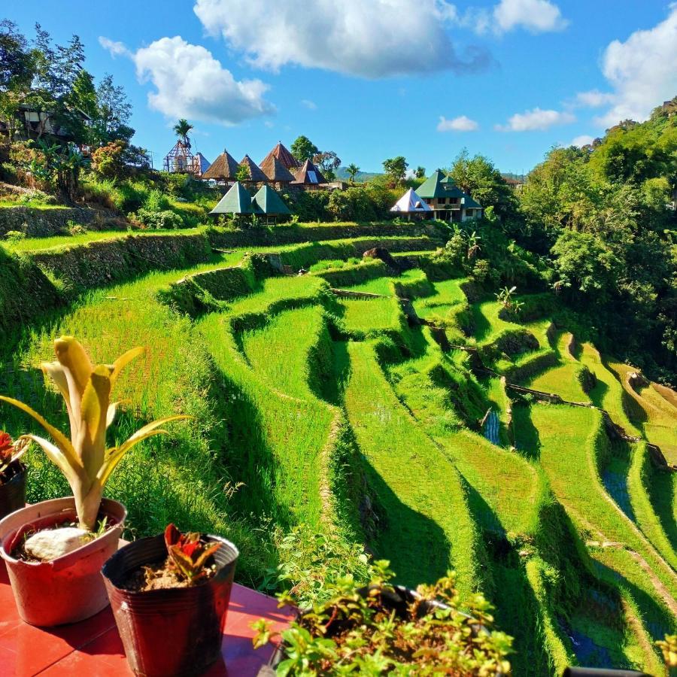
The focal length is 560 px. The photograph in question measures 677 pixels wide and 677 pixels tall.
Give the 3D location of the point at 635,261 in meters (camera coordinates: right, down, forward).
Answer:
(16.63, -4.32, 31.14)

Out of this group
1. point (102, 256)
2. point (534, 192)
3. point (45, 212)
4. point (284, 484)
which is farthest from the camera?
point (534, 192)

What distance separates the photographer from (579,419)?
50.0ft

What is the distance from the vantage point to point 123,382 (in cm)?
635

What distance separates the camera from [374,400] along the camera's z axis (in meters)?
10.3

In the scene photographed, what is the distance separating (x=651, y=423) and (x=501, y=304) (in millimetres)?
7767

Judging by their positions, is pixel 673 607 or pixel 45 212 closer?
pixel 673 607

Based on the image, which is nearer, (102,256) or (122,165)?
(102,256)

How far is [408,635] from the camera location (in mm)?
1806

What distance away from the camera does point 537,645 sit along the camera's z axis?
6688 mm

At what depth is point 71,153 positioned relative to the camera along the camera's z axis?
2036 centimetres

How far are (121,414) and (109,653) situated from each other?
3.31 meters

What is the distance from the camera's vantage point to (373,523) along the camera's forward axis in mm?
6777

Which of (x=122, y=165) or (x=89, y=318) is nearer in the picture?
(x=89, y=318)

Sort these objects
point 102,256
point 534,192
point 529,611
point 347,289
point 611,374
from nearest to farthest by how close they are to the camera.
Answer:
point 529,611
point 102,256
point 347,289
point 611,374
point 534,192

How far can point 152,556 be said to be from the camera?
2.35 meters

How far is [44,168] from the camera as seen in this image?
651 inches

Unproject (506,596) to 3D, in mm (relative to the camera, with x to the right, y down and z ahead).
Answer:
(2212, 3390, 7312)

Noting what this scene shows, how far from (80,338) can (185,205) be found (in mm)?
15908

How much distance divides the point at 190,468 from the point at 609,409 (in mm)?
16639

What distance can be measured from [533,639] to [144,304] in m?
7.54

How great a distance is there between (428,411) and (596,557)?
12.8 ft

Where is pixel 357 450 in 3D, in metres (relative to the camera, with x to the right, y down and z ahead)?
(0.24, 1.42, 7.07)
